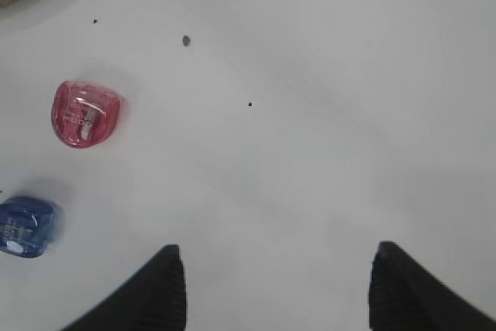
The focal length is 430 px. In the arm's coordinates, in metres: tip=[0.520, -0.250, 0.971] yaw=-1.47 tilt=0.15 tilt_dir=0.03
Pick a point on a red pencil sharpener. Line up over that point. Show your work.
Red pencil sharpener: at (85, 108)
Where the gripper would land: (268, 132)
Error right in the picture ≈ -0.115 m
Error up in the picture ≈ 0.020 m
Picture right, in the arm's axes = (cos(yaw), sin(yaw)) = (cos(-1.47), sin(-1.47)) = (0.101, -0.995)
Picture up, in the arm's axes = (-sin(yaw), cos(yaw)) = (0.995, 0.101)
Move = error right × picture right + error up × picture up = -0.115 × (0.101, -0.995) + 0.020 × (0.995, 0.101) = (0.008, 0.116) m
Goal = tip + move = (0.520, -0.250) + (0.008, 0.116) = (0.528, -0.134) m
Length of the move = √(0.008² + 0.116²) = 0.116 m
Lined up before moving (within 0.02 m)? 0.116 ≥ 0.02, so no
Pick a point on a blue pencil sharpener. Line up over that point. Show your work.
Blue pencil sharpener: at (26, 216)
Where the gripper would land: (268, 132)
Error right in the picture ≈ -0.158 m
Error up in the picture ≈ -0.050 m
Picture right, in the arm's axes = (cos(yaw), sin(yaw)) = (cos(-1.47), sin(-1.47)) = (0.101, -0.995)
Picture up, in the arm's axes = (-sin(yaw), cos(yaw)) = (0.995, 0.101)
Move = error right × picture right + error up × picture up = -0.158 × (0.101, -0.995) + (-0.050) × (0.995, 0.101) = (-0.066, 0.152) m
Goal = tip + move = (0.520, -0.250) + (-0.066, 0.152) = (0.454, -0.098) m
Length of the move = √((-0.066)² + 0.152²) = 0.166 m
Lined up before moving (within 0.02 m)? 0.166 ≥ 0.02, so no
